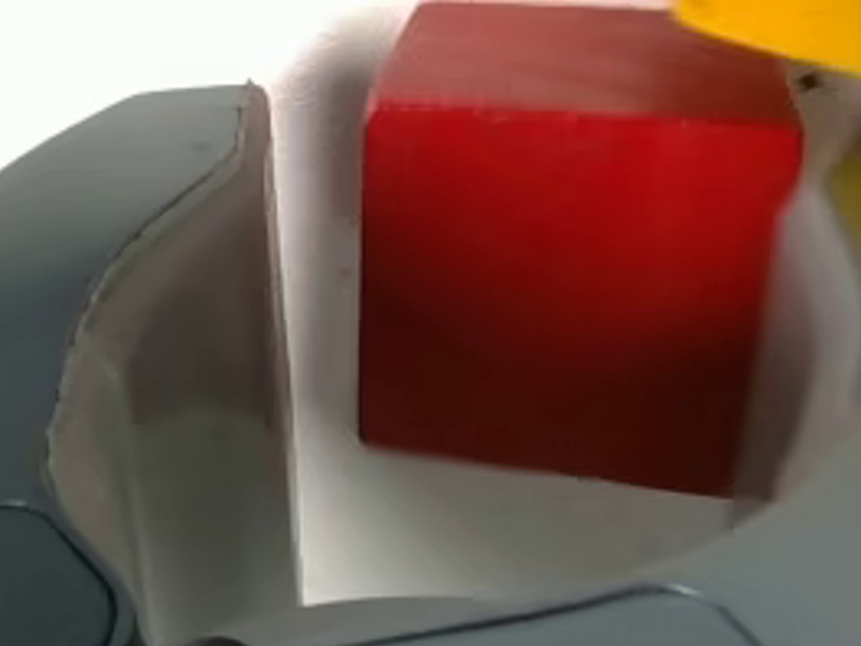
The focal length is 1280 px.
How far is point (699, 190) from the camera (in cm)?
11.1
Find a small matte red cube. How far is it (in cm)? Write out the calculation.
Position in the image: (578, 168)
Opposite edges: (363, 206), (767, 266)
Size in the image = sqrt((767 - 363)^2 + (266 - 206)^2) = 408 px
Actual size: about 3.7 cm
Depth = focal length * actual size / size in the image = 1280 * 3.7 / 408 = 11.6 cm
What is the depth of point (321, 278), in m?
0.17
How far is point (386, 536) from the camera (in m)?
0.19
